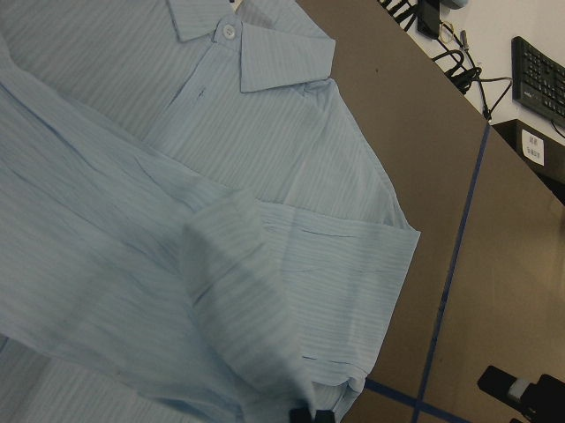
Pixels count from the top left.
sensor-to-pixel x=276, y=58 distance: 15.3 inches
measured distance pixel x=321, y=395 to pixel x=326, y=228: 6.2 inches
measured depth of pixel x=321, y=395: 15.1 inches
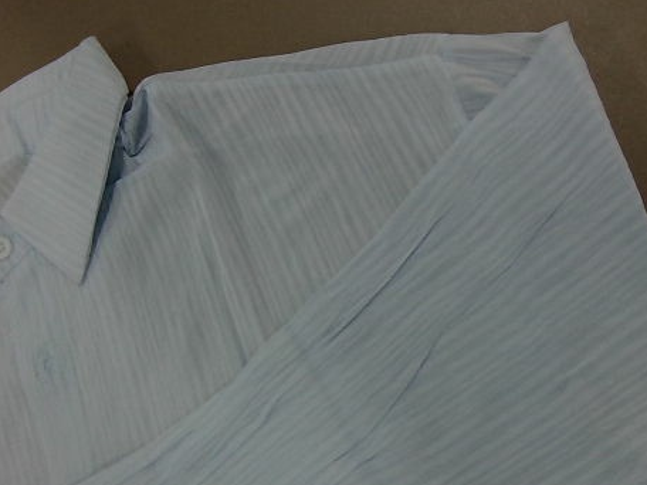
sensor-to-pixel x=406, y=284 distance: 10.9 inches
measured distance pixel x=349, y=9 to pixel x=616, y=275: 6.6 inches
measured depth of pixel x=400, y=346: 10.8 inches
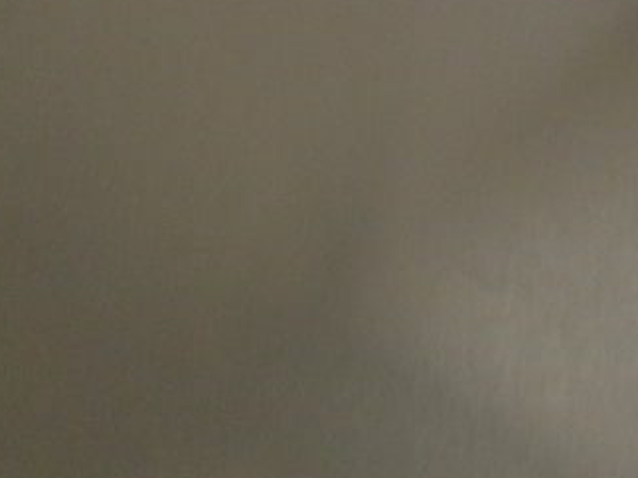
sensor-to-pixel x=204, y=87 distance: 9.5 inches
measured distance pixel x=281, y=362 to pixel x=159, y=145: 2.4 inches
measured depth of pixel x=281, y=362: 8.8 inches
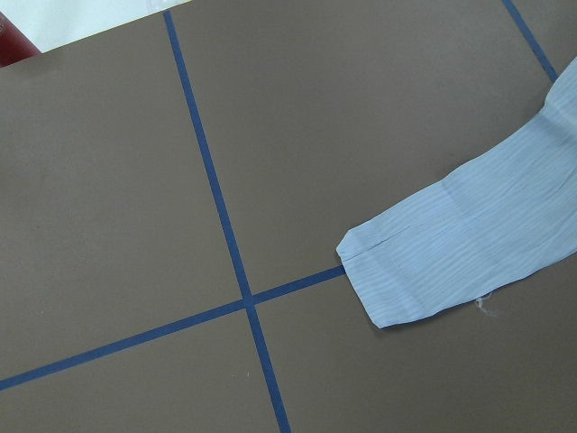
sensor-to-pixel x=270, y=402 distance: 16.0 inches
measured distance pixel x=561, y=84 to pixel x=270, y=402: 18.2 inches
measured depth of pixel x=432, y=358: 15.9 inches
